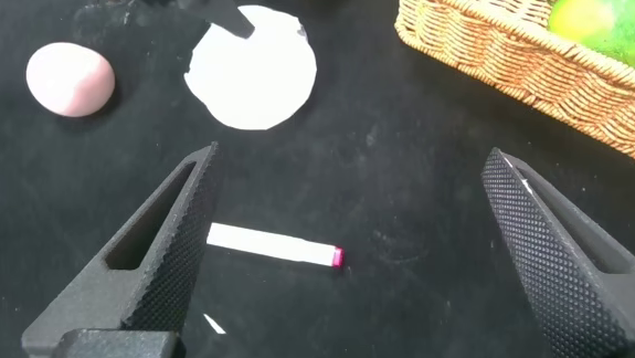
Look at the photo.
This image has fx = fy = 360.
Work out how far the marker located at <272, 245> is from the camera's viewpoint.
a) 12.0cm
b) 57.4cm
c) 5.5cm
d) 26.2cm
d)
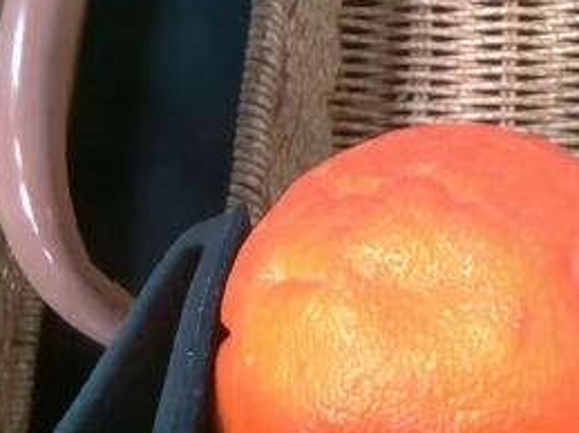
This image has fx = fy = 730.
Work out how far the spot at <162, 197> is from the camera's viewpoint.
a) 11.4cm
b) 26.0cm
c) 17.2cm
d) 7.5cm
b)
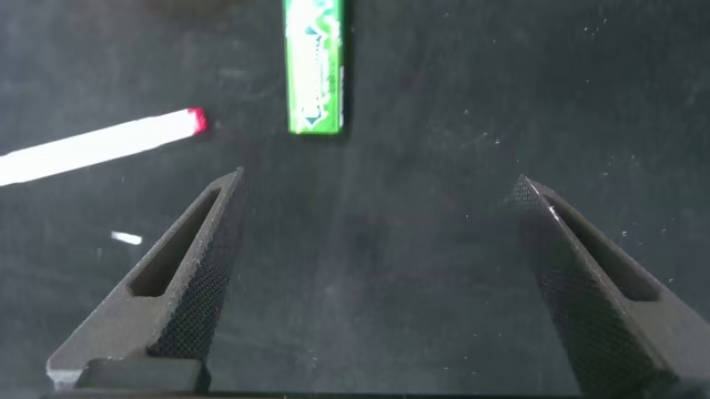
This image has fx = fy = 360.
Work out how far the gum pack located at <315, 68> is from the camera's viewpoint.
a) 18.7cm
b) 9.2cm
a)
